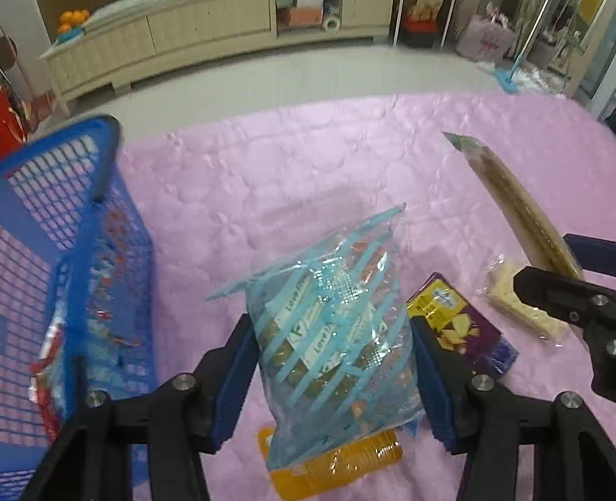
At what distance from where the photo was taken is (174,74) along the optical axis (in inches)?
47.87

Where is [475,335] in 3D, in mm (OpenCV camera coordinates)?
(114, 60, 191)

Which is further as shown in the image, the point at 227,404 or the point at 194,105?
the point at 194,105

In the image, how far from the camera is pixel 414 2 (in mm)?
1091

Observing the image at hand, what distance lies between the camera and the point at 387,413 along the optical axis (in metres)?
0.093

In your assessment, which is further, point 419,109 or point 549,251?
point 419,109

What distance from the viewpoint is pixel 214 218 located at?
287 mm

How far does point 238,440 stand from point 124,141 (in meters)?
1.166

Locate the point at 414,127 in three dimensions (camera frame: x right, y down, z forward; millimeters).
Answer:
(127, -147, 346)

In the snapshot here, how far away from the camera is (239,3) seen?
3.315 feet

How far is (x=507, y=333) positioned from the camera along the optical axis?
221 mm

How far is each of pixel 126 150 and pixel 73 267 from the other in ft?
0.922

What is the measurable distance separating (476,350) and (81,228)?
0.251 m

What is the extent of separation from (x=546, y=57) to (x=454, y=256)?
6.792ft

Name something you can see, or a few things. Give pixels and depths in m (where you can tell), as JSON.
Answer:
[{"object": "small clear-wrapped cracker pack", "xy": [518, 304]}, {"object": "orange snack packet", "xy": [337, 465], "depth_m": 0.178}, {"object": "purple-and-yellow packet", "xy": [466, 330], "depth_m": 0.194}, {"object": "pink quilted bed cover", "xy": [285, 179], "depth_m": 0.308}, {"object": "blue mesh basket", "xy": [35, 252]}]

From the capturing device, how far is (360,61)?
3.977 feet

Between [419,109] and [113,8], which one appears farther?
[113,8]

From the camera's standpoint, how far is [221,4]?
993 mm
